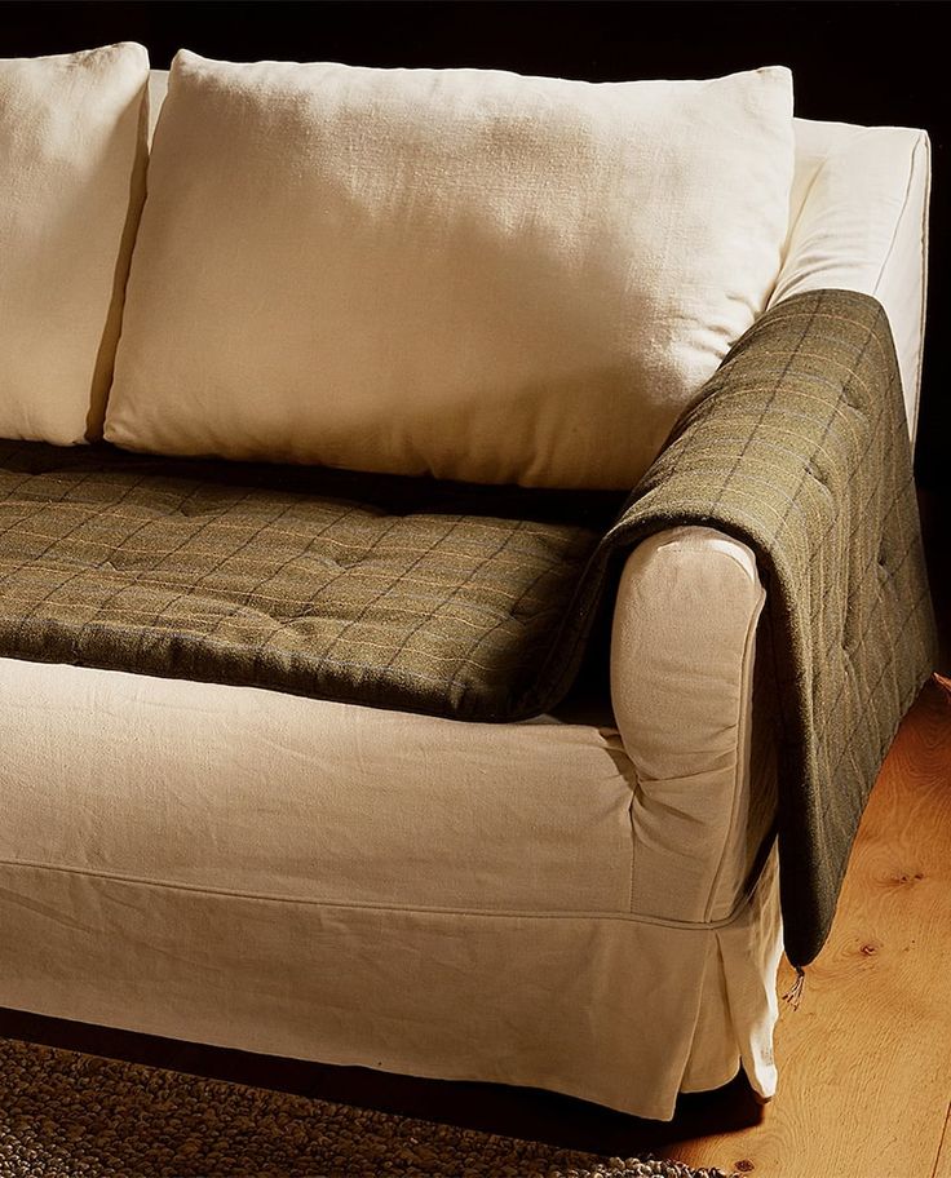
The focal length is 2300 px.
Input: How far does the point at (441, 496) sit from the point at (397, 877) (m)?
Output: approx 0.6 m
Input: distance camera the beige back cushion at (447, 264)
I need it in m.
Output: I'd estimate 2.4 m.
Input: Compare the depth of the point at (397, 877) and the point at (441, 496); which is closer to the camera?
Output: That's the point at (397, 877).
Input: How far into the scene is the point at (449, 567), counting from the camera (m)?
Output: About 2.3 m from the camera.
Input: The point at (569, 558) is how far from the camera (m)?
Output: Estimated at 2.3 m.
